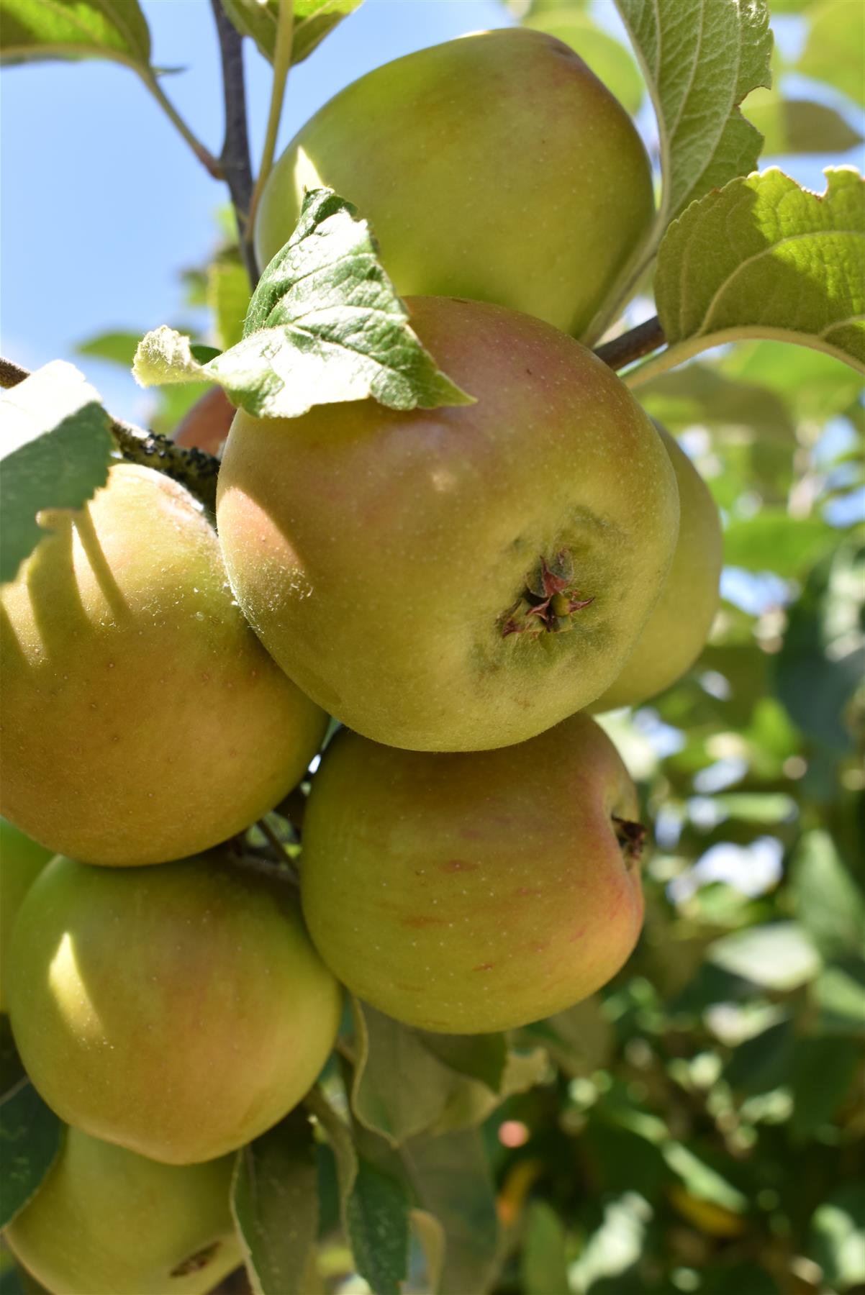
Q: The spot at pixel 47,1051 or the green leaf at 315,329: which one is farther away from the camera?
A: the spot at pixel 47,1051
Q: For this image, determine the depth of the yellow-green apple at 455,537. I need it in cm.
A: 26.2 cm
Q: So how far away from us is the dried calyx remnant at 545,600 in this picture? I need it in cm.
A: 27.8 cm
